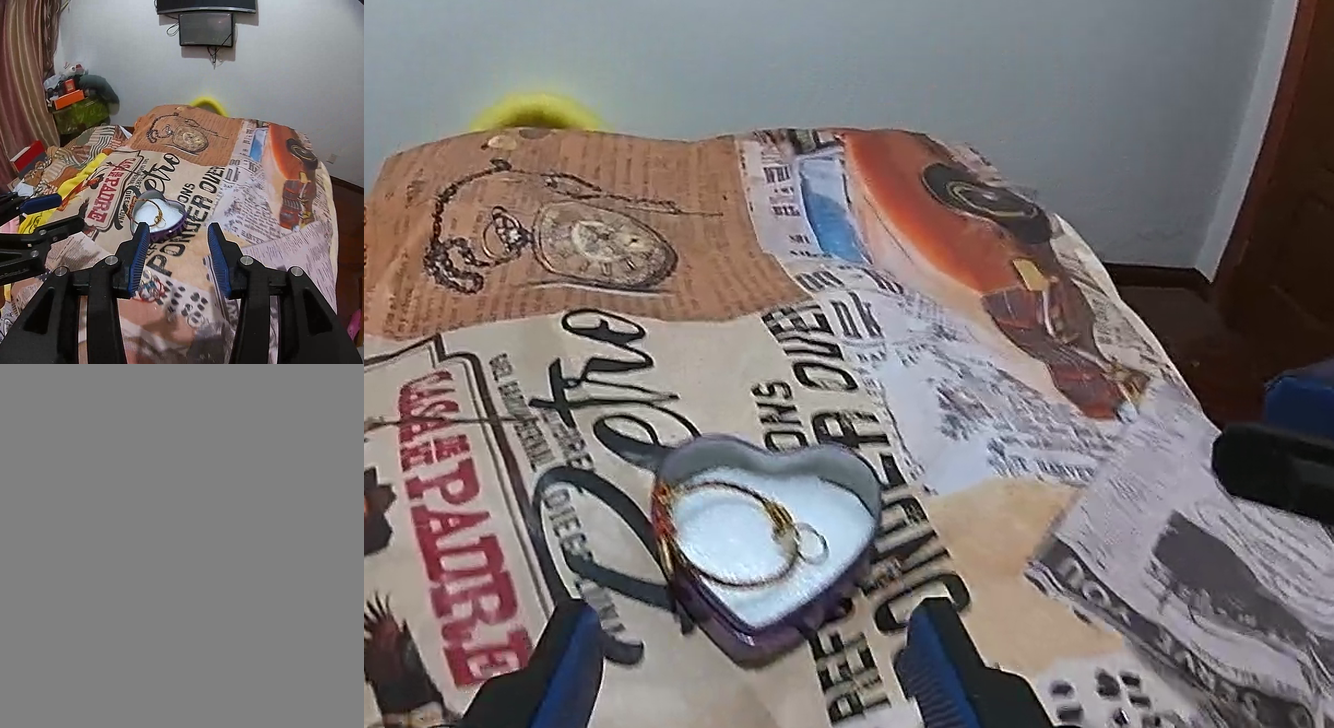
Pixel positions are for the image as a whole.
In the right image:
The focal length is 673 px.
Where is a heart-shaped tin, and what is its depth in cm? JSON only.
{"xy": [756, 621], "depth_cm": 24.8}
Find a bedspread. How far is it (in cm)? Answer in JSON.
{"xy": [975, 419], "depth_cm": 36.1}
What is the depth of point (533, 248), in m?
0.533
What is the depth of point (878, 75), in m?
1.321
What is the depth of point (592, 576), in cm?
29.2
